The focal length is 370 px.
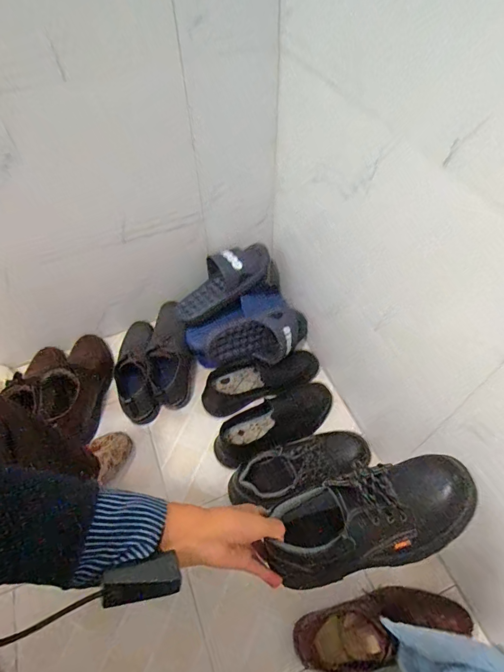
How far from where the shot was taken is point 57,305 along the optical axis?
902 millimetres

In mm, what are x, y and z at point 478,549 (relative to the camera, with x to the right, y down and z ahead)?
(354, 334, 584)

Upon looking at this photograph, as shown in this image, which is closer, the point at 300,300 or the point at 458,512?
the point at 458,512

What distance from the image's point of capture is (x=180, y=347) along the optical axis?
0.835 m

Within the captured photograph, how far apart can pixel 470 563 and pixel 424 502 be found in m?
0.228

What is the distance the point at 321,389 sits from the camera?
2.863 ft

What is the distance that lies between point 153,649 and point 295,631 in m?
0.243

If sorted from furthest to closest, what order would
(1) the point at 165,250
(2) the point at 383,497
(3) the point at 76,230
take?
(1) the point at 165,250, (3) the point at 76,230, (2) the point at 383,497

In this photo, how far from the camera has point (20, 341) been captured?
92.4 centimetres

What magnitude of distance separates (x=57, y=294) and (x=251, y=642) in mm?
807

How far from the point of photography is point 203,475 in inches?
30.50

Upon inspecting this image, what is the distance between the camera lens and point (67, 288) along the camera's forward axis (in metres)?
0.882

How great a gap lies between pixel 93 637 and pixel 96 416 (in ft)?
1.288

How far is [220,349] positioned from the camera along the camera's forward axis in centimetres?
81.8

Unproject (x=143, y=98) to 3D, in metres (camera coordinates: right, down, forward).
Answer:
(-0.162, -0.355, 0.561)

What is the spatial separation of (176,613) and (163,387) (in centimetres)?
40.6

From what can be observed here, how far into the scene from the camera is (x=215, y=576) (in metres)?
0.678

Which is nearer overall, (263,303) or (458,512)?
(458,512)

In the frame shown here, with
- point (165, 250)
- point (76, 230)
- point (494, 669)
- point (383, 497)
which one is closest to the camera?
point (494, 669)

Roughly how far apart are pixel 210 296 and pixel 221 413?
0.870 ft

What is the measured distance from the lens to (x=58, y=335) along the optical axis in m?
0.946

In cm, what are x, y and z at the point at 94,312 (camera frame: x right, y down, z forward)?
(-39.4, -6.0, 93.3)

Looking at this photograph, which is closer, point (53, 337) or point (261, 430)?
point (261, 430)
